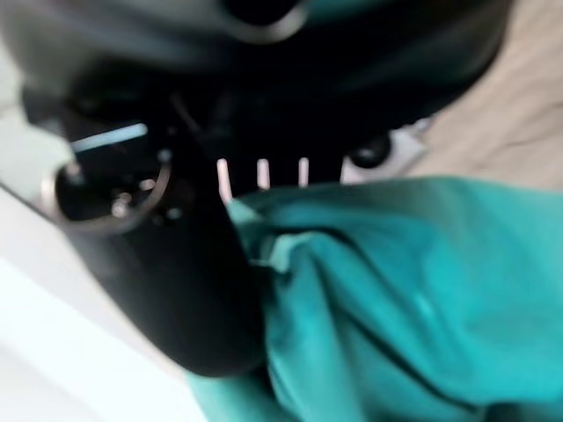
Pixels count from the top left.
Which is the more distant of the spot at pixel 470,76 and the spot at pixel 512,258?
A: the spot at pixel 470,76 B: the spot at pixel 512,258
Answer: B: the spot at pixel 512,258
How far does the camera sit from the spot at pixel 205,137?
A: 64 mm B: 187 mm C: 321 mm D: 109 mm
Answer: A: 64 mm
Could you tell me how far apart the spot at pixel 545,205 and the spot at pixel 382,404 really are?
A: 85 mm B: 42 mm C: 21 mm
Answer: A: 85 mm
